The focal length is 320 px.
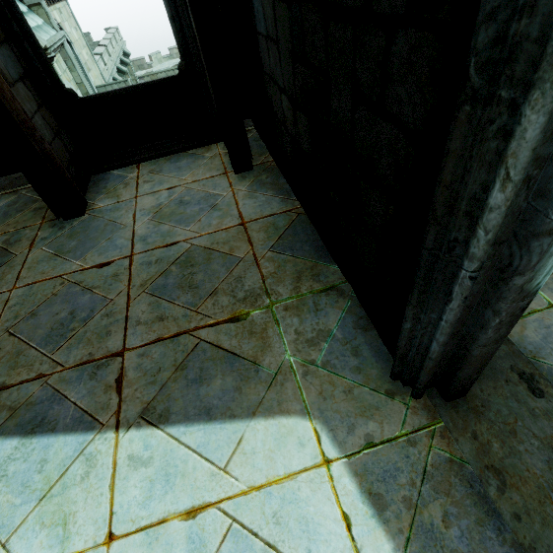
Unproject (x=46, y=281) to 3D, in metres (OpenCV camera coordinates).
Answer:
(-2.32, 0.05, 3.22)

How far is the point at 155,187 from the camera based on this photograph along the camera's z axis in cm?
425

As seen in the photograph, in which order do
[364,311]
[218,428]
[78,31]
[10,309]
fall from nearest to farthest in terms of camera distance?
[218,428]
[364,311]
[10,309]
[78,31]

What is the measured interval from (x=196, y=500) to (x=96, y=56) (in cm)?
2797

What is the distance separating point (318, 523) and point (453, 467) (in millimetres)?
761

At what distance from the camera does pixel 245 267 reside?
9.57 feet

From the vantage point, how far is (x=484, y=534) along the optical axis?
142 cm

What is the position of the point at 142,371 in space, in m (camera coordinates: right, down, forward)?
(-0.99, 0.70, 2.32)

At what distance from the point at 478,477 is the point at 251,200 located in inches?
124

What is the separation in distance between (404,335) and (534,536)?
39.8 inches

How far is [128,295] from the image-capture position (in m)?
2.90

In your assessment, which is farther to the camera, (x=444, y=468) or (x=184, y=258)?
(x=184, y=258)

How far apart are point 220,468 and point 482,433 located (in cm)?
146

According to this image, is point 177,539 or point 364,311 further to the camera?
point 364,311

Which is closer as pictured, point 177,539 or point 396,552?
point 396,552

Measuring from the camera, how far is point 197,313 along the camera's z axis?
103 inches

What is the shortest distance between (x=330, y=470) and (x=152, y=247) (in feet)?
8.77

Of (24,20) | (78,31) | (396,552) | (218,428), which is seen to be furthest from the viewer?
(78,31)

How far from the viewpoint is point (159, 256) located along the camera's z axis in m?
3.22

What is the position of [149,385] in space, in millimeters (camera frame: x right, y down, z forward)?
(-900, 774, 2226)

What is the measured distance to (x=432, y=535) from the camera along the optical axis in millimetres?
1447

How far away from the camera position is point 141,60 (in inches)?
1893

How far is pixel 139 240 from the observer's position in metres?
3.48
